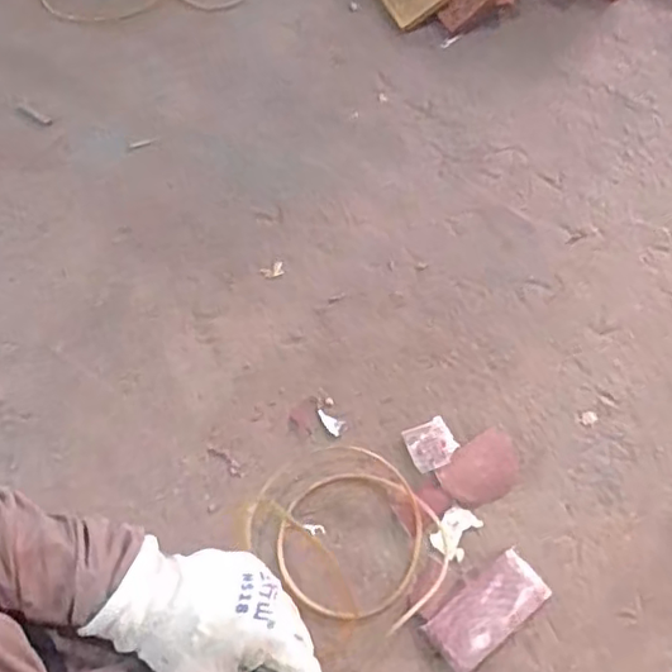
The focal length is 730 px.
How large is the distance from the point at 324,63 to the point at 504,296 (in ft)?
2.349

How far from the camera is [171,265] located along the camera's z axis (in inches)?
59.47

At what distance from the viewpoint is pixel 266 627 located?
0.417 m

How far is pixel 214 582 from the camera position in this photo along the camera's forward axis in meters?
0.437

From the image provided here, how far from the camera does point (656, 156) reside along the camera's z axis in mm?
1572

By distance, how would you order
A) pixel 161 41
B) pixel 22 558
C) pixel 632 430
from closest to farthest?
pixel 22 558
pixel 632 430
pixel 161 41

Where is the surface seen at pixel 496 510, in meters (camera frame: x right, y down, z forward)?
(0.292, 0.318, 1.317)

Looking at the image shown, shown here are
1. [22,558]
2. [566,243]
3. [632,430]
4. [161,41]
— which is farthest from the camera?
[161,41]

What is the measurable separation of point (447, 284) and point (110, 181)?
0.766 metres

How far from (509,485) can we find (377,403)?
285mm

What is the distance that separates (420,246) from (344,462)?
485 mm

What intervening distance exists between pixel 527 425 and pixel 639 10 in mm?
1061

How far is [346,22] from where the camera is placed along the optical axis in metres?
1.736

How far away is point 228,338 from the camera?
1449 mm

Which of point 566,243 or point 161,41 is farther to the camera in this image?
point 161,41

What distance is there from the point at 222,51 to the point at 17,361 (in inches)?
34.10

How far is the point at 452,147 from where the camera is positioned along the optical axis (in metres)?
1.610

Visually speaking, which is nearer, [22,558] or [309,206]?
[22,558]

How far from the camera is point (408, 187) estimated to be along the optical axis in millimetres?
1559

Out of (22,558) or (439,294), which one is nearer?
(22,558)

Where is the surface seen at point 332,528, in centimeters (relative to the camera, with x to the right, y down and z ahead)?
(-0.7, 34.8, 130.8)

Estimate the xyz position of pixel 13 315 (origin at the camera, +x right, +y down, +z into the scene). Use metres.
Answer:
(-0.643, -0.040, 1.441)

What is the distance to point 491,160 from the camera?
1.595 metres
